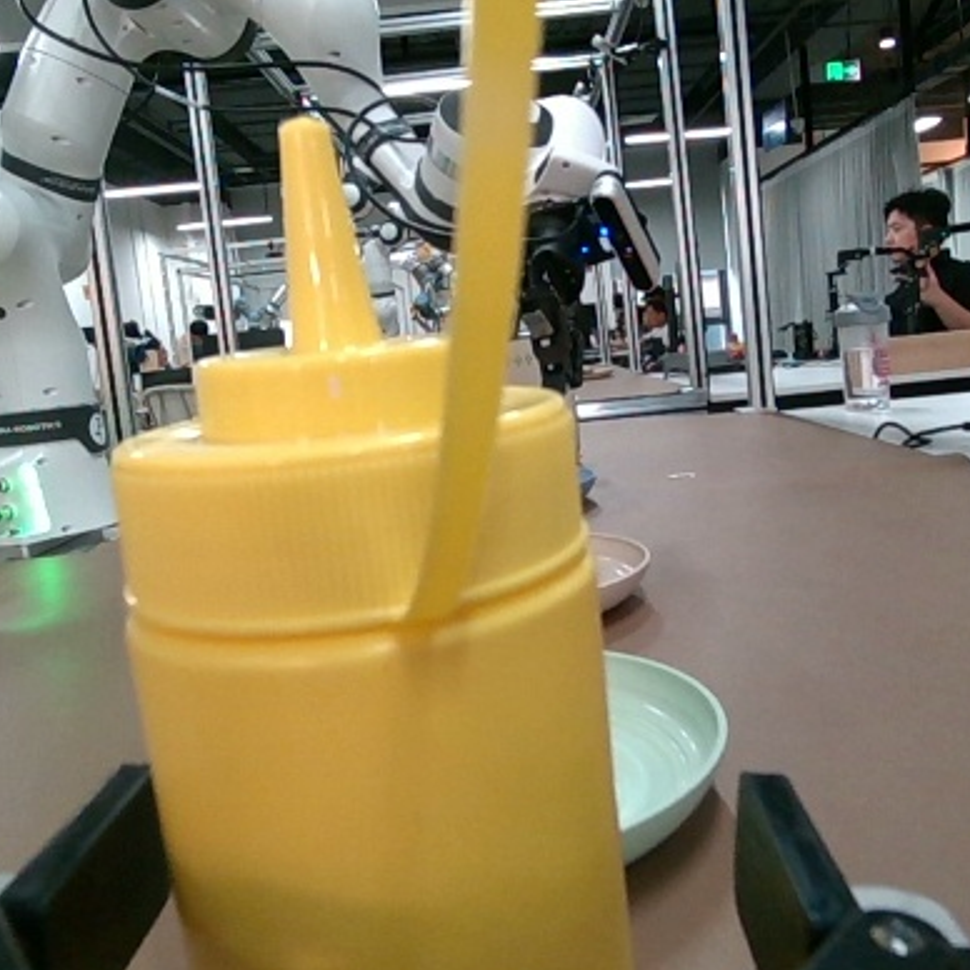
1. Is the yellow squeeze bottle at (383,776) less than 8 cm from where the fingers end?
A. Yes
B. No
A
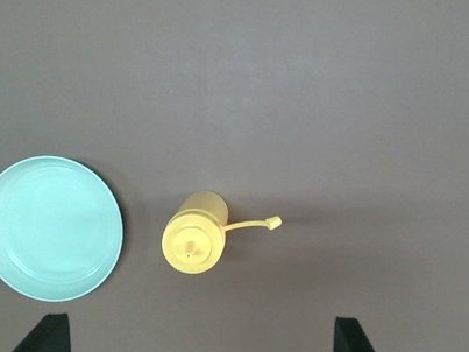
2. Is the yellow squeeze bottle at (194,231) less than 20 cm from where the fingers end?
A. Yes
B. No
B
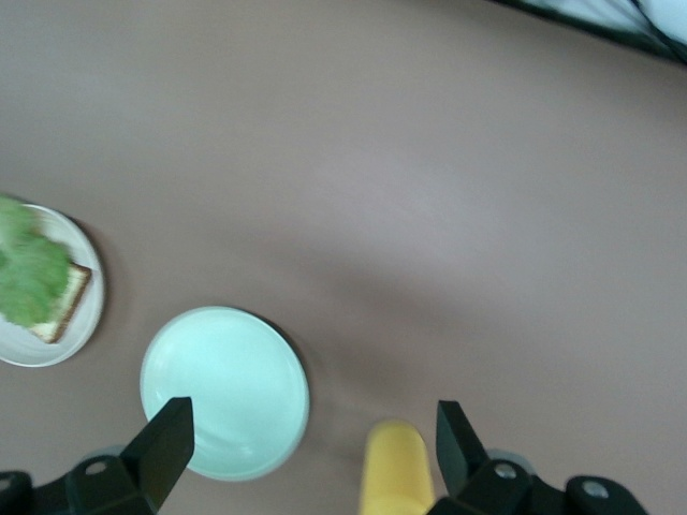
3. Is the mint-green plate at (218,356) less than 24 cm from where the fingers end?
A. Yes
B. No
B
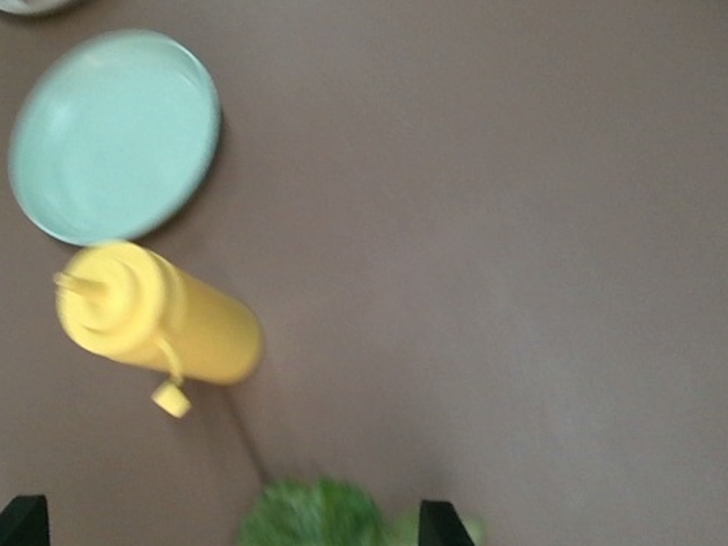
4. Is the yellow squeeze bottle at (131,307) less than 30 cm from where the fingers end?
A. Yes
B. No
A
